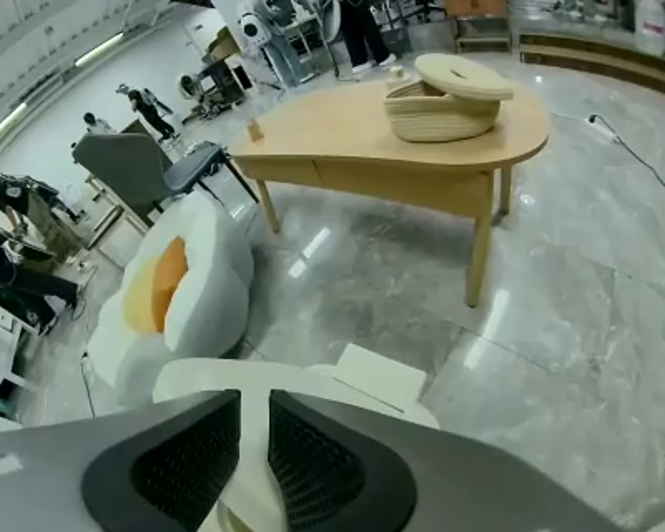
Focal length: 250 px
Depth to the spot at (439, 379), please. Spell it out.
Sixty-two centimetres

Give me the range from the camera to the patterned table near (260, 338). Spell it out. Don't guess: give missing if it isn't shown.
missing

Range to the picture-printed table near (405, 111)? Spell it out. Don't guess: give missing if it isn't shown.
missing

